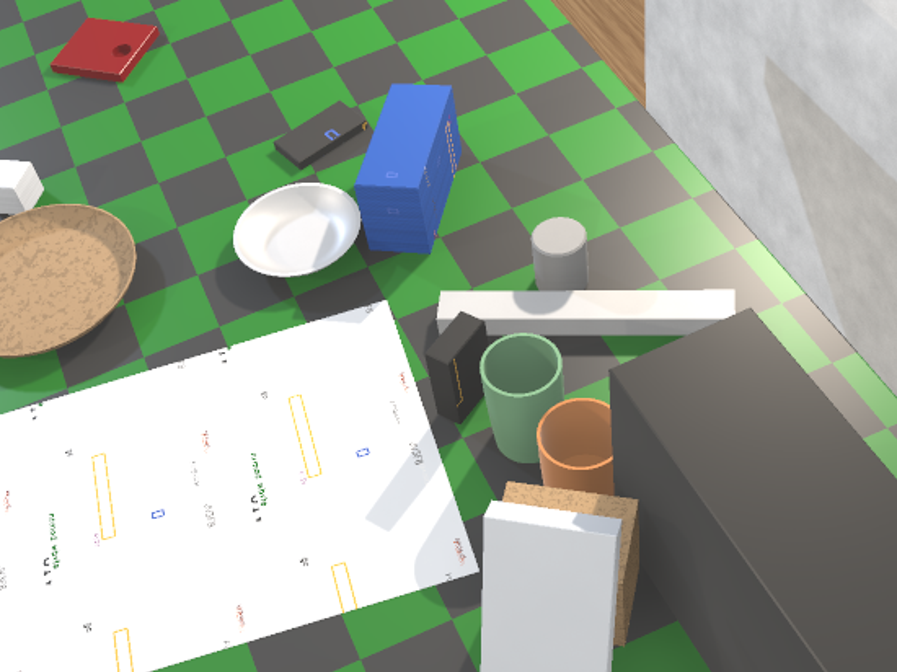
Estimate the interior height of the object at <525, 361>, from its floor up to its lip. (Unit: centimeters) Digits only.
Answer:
6
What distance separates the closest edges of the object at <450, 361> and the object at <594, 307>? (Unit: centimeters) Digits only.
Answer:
3
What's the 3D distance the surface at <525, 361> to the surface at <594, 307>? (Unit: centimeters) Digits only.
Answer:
8
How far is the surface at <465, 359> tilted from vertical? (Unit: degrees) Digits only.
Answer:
1
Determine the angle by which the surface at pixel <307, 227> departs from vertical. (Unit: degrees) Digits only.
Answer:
90
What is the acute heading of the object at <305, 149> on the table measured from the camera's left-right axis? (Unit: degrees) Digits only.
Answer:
39
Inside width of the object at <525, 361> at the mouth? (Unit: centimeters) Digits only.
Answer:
4
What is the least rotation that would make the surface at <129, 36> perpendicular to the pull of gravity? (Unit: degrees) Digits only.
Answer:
1
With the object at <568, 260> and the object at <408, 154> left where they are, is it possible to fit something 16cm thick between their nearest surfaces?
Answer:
Nope
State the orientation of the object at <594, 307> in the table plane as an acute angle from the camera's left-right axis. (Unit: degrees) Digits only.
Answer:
6
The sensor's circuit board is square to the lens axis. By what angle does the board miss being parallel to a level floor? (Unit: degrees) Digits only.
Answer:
41
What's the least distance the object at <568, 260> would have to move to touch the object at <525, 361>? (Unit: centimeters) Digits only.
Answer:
8
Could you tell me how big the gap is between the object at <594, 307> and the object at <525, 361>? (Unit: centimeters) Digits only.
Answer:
5
